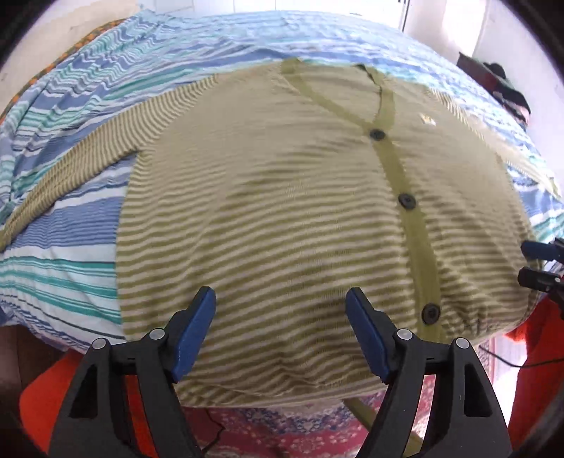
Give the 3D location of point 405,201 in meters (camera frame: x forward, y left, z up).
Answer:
(0.146, -0.097, 0.025)

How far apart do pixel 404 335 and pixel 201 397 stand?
0.12 m

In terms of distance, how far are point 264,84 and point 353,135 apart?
15.6cm

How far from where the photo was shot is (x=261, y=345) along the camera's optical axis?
0.11m

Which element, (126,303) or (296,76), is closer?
(126,303)

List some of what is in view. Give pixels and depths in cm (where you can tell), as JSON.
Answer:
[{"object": "red patterned rug", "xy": [282, 433]}, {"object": "green-and-cream striped cardigan", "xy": [282, 211], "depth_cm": 14.4}]

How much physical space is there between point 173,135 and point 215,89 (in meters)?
0.11

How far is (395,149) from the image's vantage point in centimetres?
17.8

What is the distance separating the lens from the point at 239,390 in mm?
107

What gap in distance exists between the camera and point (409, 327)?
0.370ft

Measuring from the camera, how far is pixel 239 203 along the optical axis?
0.492 feet

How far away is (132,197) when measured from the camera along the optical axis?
0.16 metres

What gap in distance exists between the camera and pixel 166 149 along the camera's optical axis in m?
0.19

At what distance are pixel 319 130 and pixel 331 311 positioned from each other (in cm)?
16.6

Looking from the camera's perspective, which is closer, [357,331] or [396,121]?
[357,331]

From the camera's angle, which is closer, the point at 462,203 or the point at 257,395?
the point at 257,395

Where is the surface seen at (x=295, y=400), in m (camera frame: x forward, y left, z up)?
(0.107, -0.010, -0.104)

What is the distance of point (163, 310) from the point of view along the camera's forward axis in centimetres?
11.7
